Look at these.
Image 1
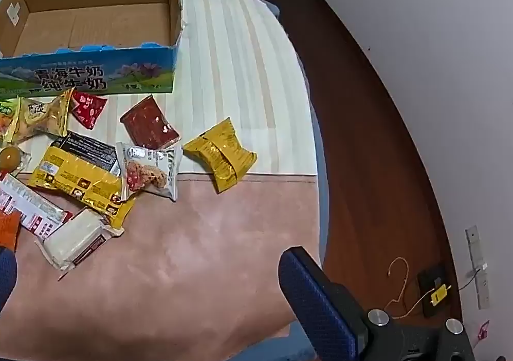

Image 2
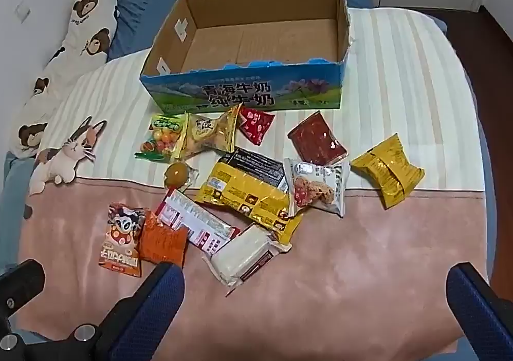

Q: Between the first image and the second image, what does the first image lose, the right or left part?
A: left
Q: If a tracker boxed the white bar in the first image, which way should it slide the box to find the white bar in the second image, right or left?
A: right
